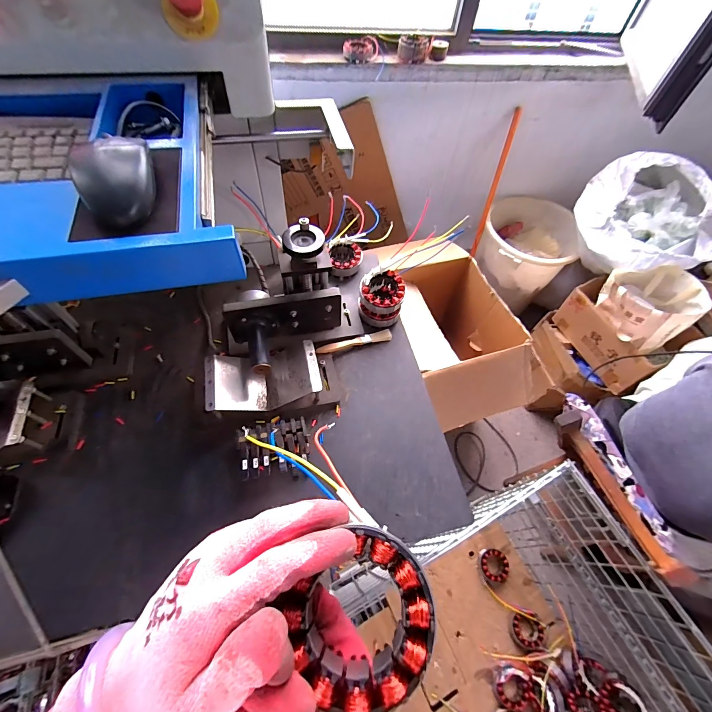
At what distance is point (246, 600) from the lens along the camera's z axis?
0.163 metres

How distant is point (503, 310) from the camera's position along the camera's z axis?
112.2cm

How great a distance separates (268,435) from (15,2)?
22.13 inches

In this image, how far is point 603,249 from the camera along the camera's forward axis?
1123 mm

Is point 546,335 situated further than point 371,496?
Yes

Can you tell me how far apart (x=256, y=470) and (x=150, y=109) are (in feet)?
1.593

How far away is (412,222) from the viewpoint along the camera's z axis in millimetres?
1472

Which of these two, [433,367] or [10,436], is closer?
[10,436]

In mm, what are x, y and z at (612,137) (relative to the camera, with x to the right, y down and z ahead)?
(961, -820, 1264)

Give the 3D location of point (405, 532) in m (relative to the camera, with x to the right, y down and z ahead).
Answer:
(0.073, 0.260, 0.496)

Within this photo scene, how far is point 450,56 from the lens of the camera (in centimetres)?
106.3

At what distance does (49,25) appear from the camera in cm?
35.6

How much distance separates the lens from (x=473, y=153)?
1272mm

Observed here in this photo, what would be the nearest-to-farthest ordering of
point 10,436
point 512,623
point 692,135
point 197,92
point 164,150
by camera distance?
point 164,150 → point 197,92 → point 10,436 → point 512,623 → point 692,135

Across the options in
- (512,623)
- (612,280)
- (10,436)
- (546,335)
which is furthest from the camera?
(546,335)

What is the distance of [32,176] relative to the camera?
1.064ft

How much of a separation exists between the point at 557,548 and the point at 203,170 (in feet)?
3.676

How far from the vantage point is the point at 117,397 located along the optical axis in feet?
1.924

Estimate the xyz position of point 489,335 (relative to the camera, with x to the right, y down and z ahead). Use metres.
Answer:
(0.479, -0.072, 1.210)

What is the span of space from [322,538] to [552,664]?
1078mm

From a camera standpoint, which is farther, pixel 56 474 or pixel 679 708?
pixel 679 708

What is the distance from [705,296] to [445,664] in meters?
1.280

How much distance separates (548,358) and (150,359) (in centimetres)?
133.1
